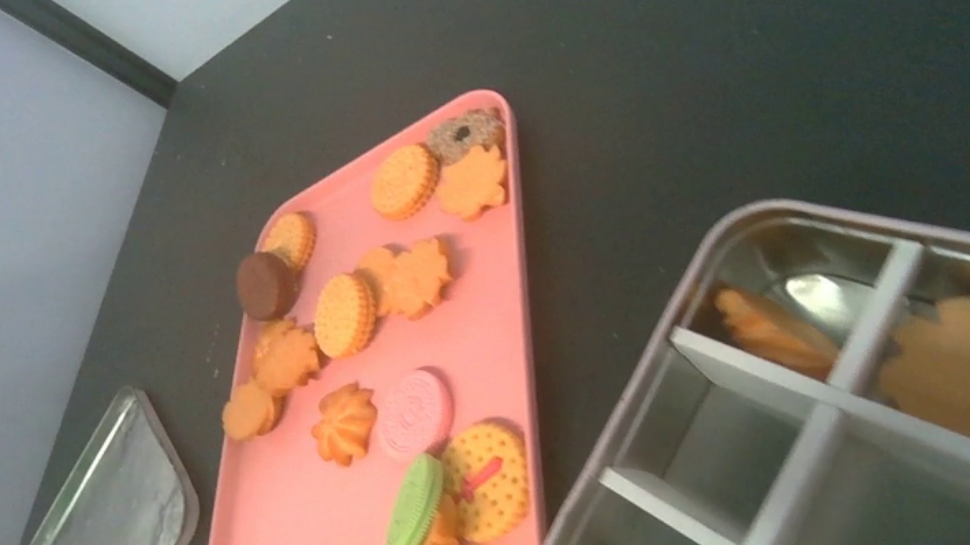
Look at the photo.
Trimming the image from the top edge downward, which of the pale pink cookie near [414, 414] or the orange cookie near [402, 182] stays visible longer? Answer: the pale pink cookie
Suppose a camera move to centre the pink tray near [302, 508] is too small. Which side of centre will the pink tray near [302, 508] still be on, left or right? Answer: left
